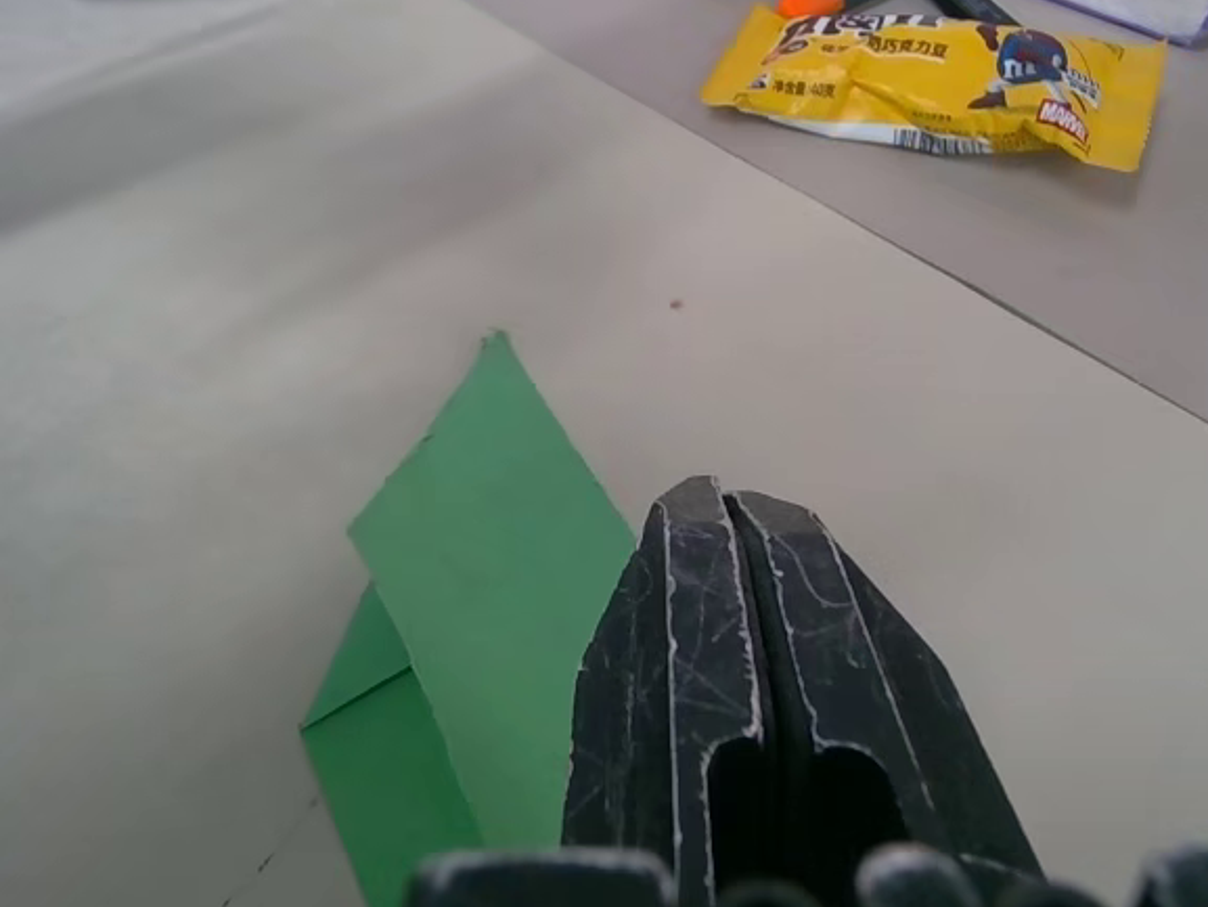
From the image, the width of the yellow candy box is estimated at 5cm.
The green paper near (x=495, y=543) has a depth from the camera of 16cm.
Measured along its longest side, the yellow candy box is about 14cm.
